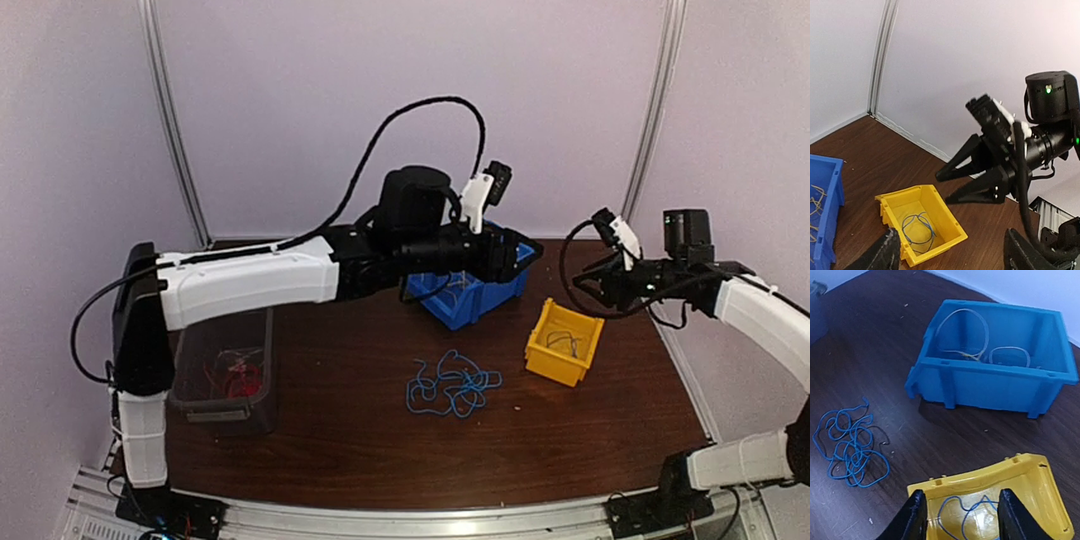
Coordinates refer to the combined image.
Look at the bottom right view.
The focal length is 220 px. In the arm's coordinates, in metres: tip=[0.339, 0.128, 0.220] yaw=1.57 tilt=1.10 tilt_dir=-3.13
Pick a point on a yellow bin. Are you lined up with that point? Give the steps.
Yellow bin: at (975, 475)
Spot straight below the gripper: (965, 522)
Gap right in the image ~ 0.013 m
Gap up in the image ~ 0.047 m
Image right, in the arm's axes = (cos(yaw), sin(yaw)) = (cos(1.57), sin(1.57)) = (0.001, 1.000)
Image up, in the arm's axes = (-sin(yaw), cos(yaw)) = (-1.000, 0.001)
Move = gap right * image right + gap up * image up = 0.013 * (0.001, 1.000) + 0.047 * (-1.000, 0.001) = (-0.047, 0.013) m
Target = tip + move = (0.339, 0.128) + (-0.047, 0.013) = (0.292, 0.141) m
Length of the move = sqrt((-0.047)**2 + 0.013**2) = 0.049 m
Lined up (within 0.02 m)? 0.049 >= 0.02, so no
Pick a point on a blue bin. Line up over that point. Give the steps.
Blue bin: at (995, 387)
Spot straight below the gripper: (965, 522)
Gap right in the image ~ 0.045 m
Gap up in the image ~ 0.171 m
Image right, in the arm's axes = (cos(yaw), sin(yaw)) = (cos(1.57), sin(1.57)) = (0.001, 1.000)
Image up, in the arm's axes = (-sin(yaw), cos(yaw)) = (-1.000, 0.001)
Move = gap right * image right + gap up * image up = 0.045 * (0.001, 1.000) + 0.171 * (-1.000, 0.001) = (-0.171, 0.045) m
Target = tip + move = (0.339, 0.128) + (-0.171, 0.045) = (0.168, 0.173) m
Length of the move = sqrt((-0.171)**2 + 0.045**2) = 0.177 m
Lined up before moving (within 0.02 m)? 0.177 >= 0.02, so no
